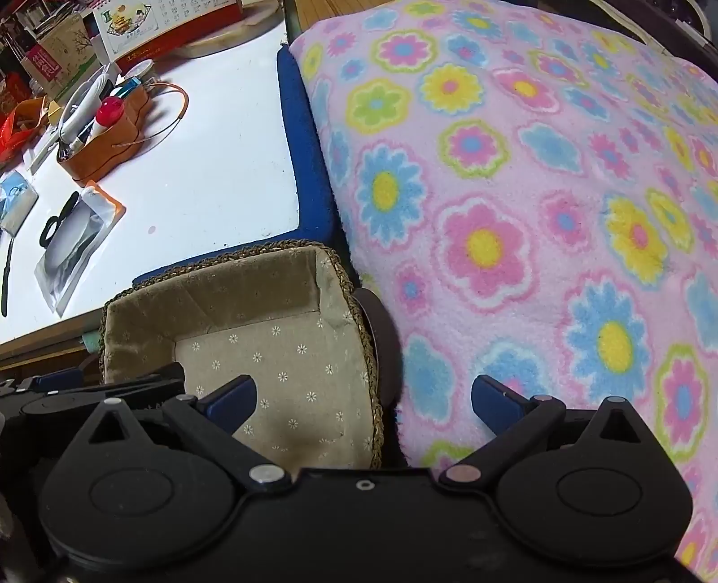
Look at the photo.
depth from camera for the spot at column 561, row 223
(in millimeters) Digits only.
172

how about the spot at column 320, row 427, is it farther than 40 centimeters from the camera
no

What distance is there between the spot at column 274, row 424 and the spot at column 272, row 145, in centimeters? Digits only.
28.2

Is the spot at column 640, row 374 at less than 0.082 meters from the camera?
no

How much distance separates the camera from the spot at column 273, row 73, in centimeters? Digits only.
37.6

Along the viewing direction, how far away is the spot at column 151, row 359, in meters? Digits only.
0.273

